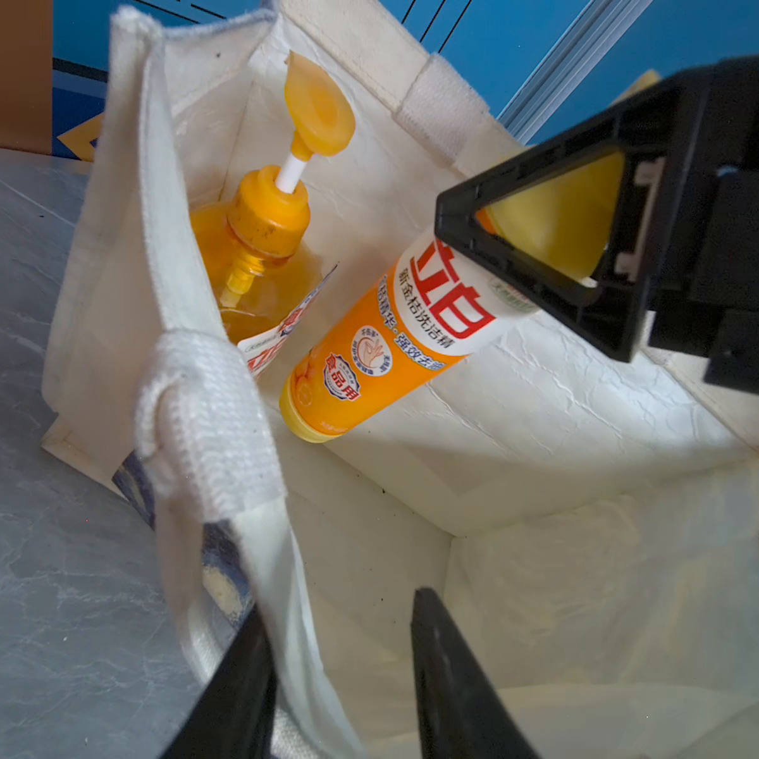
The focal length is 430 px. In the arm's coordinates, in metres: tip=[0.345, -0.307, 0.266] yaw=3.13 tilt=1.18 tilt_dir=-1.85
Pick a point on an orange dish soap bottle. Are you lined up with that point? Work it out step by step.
Orange dish soap bottle: at (264, 270)
Where the gripper would land if it went straight down: (143, 673)
Error right in the picture ≈ -0.017 m (as if seen from straight overhead; perspective puts the point's pixel right of the landing spot)
Error up in the picture ≈ 0.147 m
Picture right, in the arm's axes = (cos(yaw), sin(yaw)) = (cos(3.13), sin(3.13)) = (-1.000, 0.012)
Picture up, in the arm's axes = (-sin(yaw), cos(yaw)) = (-0.012, -1.000)
Move = error right × picture right + error up × picture up = -0.017 × (-1.000, 0.012) + 0.147 × (-0.012, -1.000) = (0.015, -0.147) m
New position = tip + move = (0.345, -0.307) + (0.015, -0.147) = (0.360, -0.454) m
Length of the move = √(0.015² + (-0.147)²) = 0.148 m
Lined up (within 0.02 m)? 0.148 ≥ 0.02, so no
